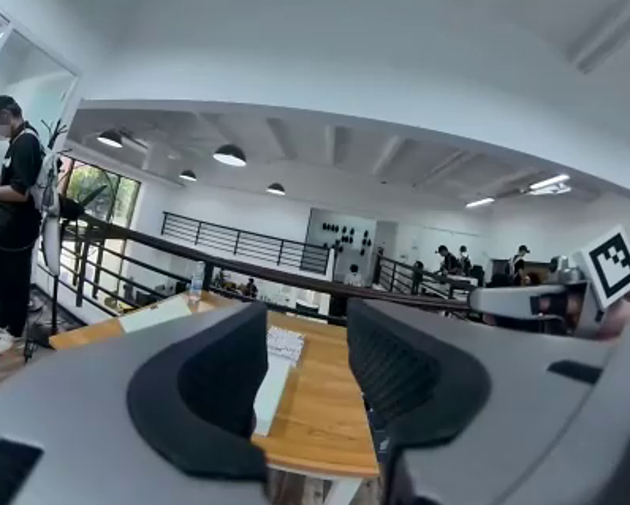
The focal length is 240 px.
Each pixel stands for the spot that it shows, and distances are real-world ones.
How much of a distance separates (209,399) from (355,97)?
1.812 metres

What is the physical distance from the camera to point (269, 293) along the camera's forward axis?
691.7 cm

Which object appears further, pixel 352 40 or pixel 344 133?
pixel 344 133

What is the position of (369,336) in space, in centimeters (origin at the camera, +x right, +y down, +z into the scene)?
(2.4, 3.8, 10.9)

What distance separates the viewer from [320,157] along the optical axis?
20.142ft

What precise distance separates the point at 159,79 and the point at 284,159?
5.039m

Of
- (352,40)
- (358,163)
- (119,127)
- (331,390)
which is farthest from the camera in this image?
(358,163)

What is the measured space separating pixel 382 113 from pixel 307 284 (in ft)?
4.229

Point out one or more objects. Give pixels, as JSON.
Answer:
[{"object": "table", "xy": [320, 420]}]

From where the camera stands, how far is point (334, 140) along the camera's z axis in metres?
5.009

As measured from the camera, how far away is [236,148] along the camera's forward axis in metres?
3.153

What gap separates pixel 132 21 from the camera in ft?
4.852

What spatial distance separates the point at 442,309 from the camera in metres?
1.558

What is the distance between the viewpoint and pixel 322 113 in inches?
58.04

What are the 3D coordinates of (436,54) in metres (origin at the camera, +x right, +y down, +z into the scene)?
(1.034, -1.546, 1.383)

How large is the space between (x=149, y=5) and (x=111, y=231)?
2693mm

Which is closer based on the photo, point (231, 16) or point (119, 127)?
point (231, 16)

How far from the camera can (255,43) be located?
145.5 centimetres
